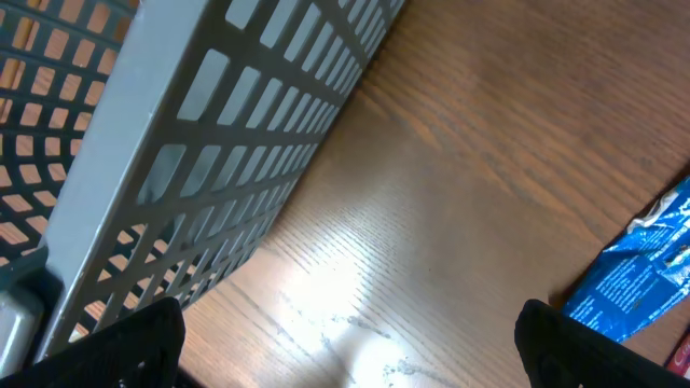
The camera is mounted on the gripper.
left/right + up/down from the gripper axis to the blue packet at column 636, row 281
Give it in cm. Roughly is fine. 23 centimeters right; 11 centimeters down.
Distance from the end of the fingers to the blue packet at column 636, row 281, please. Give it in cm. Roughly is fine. 30 centimeters.
